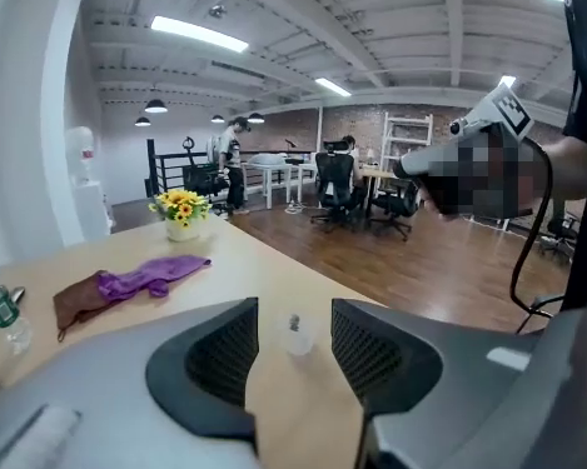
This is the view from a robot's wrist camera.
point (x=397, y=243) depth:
234 cm.
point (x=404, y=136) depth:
372 cm.
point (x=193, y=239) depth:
62 cm.
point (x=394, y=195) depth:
243 cm.
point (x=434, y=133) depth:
337 cm.
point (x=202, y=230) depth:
69 cm.
